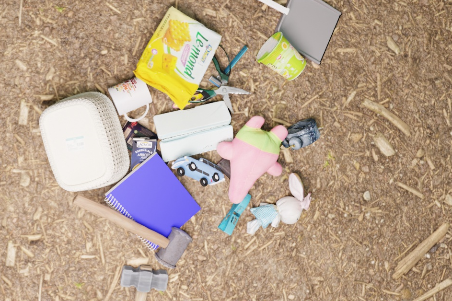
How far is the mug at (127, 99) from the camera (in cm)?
111.7
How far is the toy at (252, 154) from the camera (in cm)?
114.3
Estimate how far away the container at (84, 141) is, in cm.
106.2
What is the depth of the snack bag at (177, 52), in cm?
111.2
